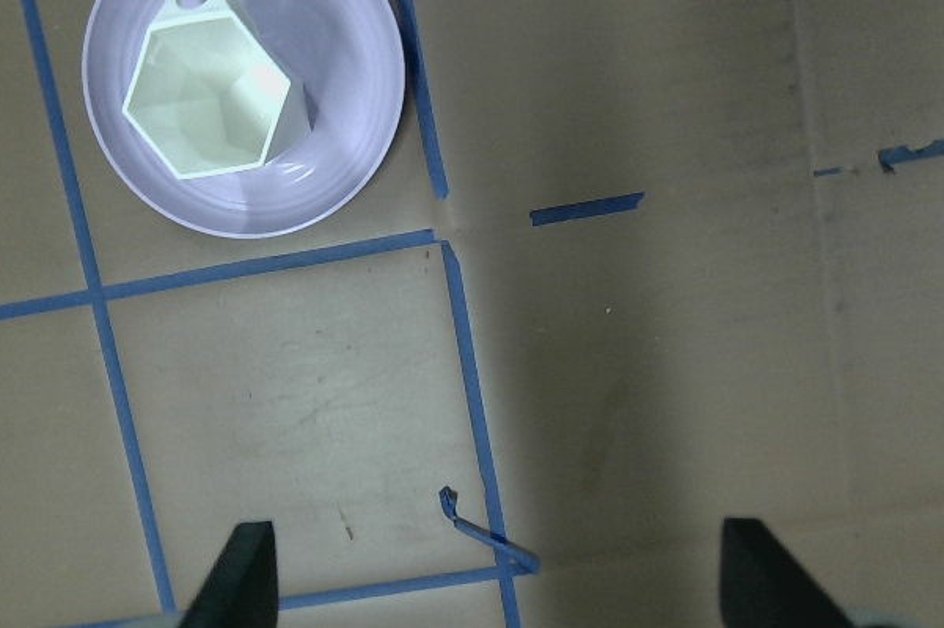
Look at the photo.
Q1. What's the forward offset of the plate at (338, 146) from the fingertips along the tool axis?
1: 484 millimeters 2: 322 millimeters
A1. 2

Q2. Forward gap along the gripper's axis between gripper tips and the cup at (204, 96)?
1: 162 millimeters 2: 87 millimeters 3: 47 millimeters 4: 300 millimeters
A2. 4

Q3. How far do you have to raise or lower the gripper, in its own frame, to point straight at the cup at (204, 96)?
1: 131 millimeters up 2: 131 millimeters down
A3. 1

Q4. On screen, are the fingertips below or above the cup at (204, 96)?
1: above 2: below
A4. 2

